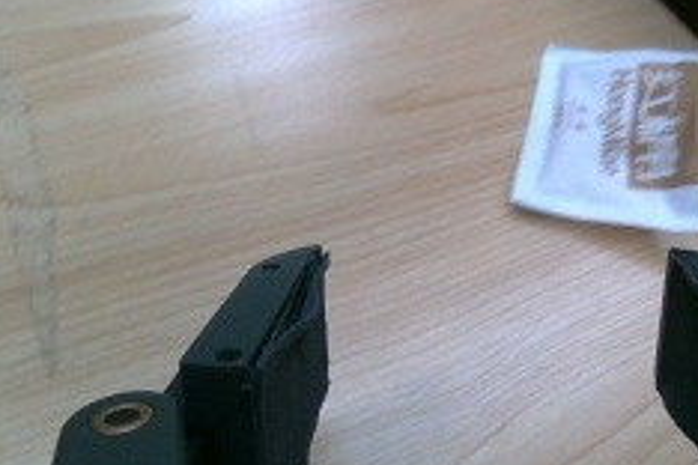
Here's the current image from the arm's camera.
* **the white paper sachet - width (centimeters):** 4
* **camera depth of the white paper sachet (centimeters):** 17
